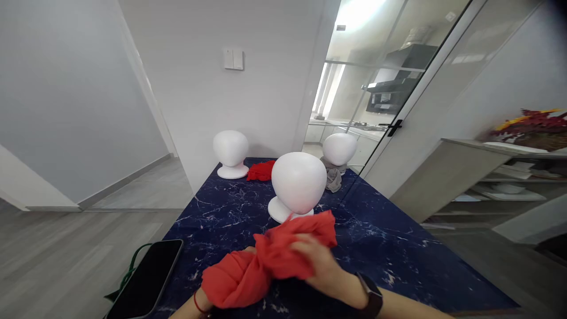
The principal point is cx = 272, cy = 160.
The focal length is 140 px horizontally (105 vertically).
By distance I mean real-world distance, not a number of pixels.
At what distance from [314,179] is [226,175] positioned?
17.66 inches

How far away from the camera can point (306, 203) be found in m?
0.35

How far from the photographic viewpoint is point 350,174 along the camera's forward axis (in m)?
0.77

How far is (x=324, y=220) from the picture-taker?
1.027 feet

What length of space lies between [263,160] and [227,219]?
0.53 m

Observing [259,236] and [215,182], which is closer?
[259,236]

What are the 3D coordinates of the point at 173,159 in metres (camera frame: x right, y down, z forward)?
(-1.685, -0.014, 2.350)

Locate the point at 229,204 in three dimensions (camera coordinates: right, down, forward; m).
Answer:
(-0.157, 0.220, 0.511)

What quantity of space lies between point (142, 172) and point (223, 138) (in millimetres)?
2250

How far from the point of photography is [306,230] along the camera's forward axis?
0.960 feet

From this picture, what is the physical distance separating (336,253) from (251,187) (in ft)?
1.31

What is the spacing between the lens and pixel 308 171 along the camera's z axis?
0.36 m

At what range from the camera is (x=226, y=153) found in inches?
23.33

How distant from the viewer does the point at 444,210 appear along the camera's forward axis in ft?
3.32

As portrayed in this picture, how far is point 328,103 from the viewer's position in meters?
3.07

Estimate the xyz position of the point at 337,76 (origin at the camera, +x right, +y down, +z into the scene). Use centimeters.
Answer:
(138.3, -234.0, 288.8)

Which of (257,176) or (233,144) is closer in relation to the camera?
(233,144)

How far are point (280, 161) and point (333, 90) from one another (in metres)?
3.54

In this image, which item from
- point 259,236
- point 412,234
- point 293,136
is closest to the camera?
point 259,236

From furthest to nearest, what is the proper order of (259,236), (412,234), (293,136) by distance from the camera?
(293,136)
(412,234)
(259,236)

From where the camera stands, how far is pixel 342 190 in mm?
634

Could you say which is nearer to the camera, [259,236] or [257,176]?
[259,236]

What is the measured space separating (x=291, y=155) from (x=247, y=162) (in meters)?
0.50
